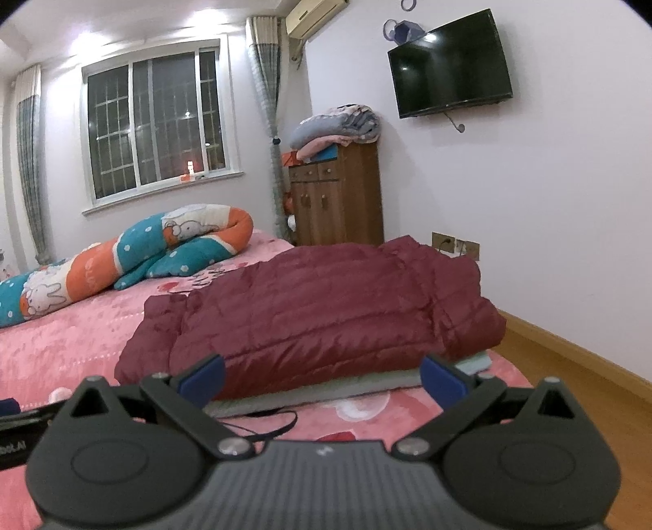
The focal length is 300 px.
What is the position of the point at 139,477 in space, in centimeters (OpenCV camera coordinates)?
(-3.5, 3.5, 3.9)

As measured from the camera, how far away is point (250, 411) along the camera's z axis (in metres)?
0.310

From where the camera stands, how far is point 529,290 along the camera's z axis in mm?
1010

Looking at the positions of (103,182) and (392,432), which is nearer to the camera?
(392,432)

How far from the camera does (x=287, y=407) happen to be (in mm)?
326

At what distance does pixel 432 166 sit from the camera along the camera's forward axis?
4.255 ft

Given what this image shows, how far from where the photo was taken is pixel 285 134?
7.360 feet

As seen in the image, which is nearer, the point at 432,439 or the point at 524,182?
the point at 432,439

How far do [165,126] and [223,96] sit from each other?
545mm

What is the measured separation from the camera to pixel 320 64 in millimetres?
1846

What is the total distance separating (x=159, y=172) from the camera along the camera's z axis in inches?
83.15

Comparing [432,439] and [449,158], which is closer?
[432,439]

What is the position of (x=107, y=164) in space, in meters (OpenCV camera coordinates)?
(-1.832, -1.008, 1.884)

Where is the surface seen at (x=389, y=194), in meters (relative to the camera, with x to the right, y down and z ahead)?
(0.354, -0.515, 1.650)

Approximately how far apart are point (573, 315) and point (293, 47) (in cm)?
266.8

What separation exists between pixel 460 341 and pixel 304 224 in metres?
1.993

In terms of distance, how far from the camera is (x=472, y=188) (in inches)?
44.71

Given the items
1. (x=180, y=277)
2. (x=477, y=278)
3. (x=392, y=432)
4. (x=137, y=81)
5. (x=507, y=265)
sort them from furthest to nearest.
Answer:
(x=137, y=81)
(x=507, y=265)
(x=180, y=277)
(x=477, y=278)
(x=392, y=432)

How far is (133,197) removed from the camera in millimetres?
1953

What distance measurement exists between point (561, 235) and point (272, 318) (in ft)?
3.399

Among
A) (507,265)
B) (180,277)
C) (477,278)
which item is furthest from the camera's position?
(507,265)

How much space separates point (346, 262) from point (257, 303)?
5.34 inches

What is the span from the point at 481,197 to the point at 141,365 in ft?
4.152
